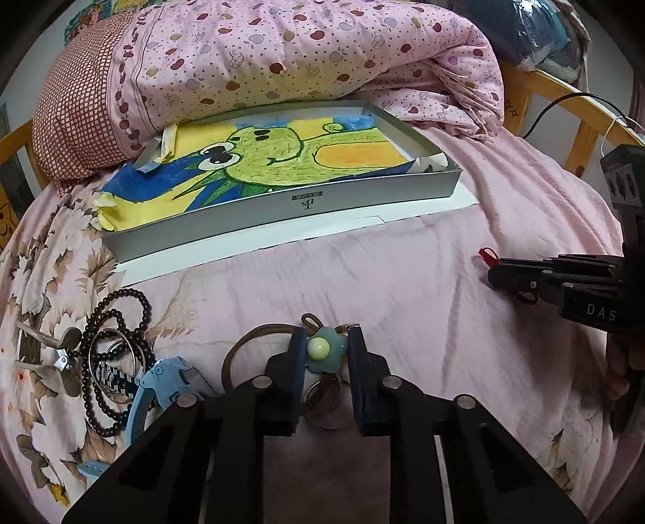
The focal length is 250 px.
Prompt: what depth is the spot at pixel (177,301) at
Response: 5.6 in.

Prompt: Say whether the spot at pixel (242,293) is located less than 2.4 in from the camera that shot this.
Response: No.

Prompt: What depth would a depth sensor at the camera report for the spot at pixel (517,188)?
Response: 9.5 in.

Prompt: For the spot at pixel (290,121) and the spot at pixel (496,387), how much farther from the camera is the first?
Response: 8.8 in.

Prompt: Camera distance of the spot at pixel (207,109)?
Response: 10.7 in.

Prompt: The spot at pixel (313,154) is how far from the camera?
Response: 10.7 in.

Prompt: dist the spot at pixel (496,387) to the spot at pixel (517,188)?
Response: 10.7 in.

